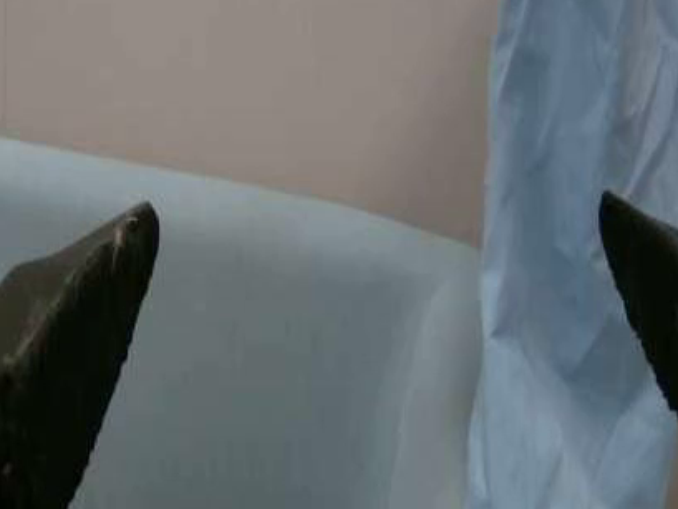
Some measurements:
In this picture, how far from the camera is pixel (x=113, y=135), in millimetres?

703

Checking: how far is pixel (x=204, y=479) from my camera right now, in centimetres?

68.8

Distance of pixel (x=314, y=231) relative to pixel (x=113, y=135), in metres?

0.286

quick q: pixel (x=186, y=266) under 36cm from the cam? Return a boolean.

false

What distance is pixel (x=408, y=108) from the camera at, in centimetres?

69.2

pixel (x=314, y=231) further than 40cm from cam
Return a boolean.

true

